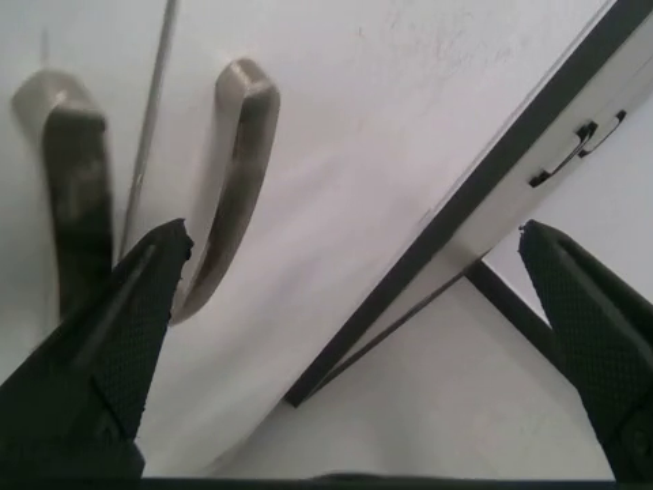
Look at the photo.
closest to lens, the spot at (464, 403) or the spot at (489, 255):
the spot at (464, 403)
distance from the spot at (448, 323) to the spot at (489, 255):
21 centimeters
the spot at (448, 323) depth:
99 centimeters
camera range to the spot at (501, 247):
106 centimeters
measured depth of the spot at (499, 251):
106 centimeters
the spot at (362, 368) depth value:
81 centimeters
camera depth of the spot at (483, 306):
109 centimeters
